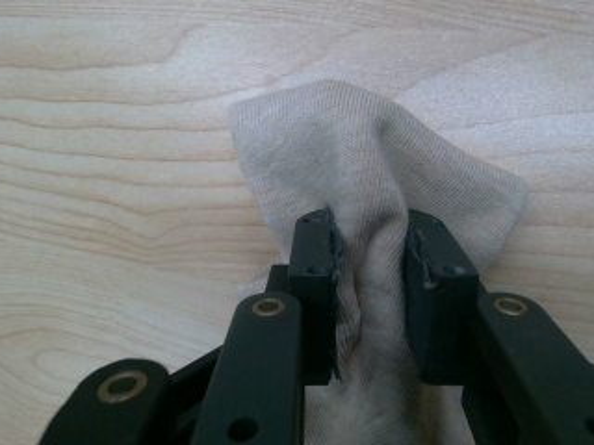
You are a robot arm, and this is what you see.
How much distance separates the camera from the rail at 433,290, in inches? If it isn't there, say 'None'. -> None
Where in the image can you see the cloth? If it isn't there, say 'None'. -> 377,175
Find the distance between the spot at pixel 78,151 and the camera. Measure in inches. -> ~6.1 inches
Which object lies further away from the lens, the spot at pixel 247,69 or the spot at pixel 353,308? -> the spot at pixel 247,69
